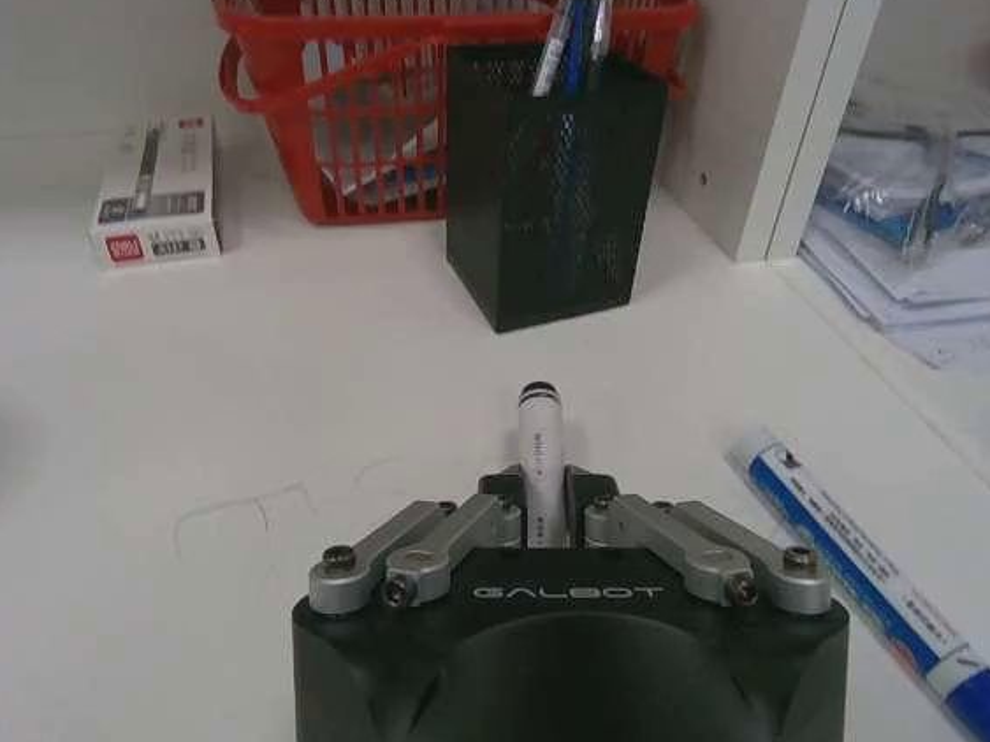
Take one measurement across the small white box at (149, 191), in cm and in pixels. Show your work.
Physical size ≈ 5.7 cm
Edges: (101, 193), (213, 189)
Size in the image = √((213 − 101)² + (193 − 189)²) = 112 px
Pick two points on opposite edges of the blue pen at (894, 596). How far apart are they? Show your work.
Physical size ≈ 1.5 cm
Edges: (872, 617), (909, 582)
Size in the image = √((909 − 872)² + (617 − 582)²) = 51 px
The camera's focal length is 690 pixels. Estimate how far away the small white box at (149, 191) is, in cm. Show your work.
Distance = focal length × physical size / size in the image = 690 × 5.7 / 112 = 35.1 cm
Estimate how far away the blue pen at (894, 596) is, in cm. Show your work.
Distance = focal length × physical size / size in the image = 690 × 1.5 / 51 = 20.3 cm
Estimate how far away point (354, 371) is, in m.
0.293
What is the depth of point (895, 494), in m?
0.251
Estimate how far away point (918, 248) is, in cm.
35.0
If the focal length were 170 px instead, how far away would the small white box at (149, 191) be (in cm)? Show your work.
Distance = focal length × physical size / size in the image = 170 × 5.7 / 112 = 8.7 cm
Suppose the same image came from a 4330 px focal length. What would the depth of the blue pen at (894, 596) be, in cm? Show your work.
Distance = focal length × physical size / size in the image = 4330 × 1.5 / 51 = 127.4 cm
